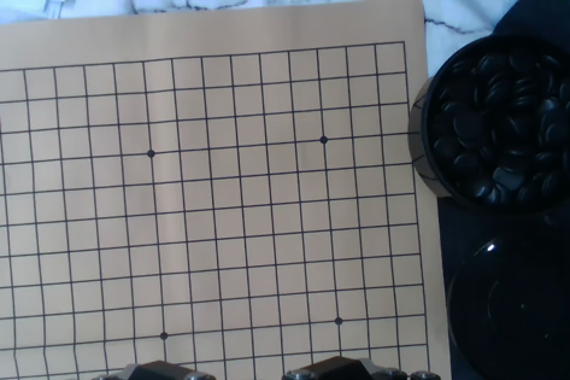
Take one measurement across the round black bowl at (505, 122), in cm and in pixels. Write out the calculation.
True span ≈ 12.6 cm
Edges: (485, 210), (528, 38)
Apparent span = √((528 − 485)² + (210 − 38)²) = 177 px
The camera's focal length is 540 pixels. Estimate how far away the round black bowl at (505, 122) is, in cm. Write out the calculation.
Distance = focal length × true span ÷ apparent span = 540 × 12.6 ÷ 177 = 38.4 cm
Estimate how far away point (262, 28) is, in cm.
42.3
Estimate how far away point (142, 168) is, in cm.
42.2
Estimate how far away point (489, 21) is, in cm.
42.6
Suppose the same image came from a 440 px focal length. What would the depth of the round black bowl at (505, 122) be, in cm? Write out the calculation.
Distance = focal length × true span ÷ apparent span = 440 × 12.6 ÷ 177 = 31.3 cm
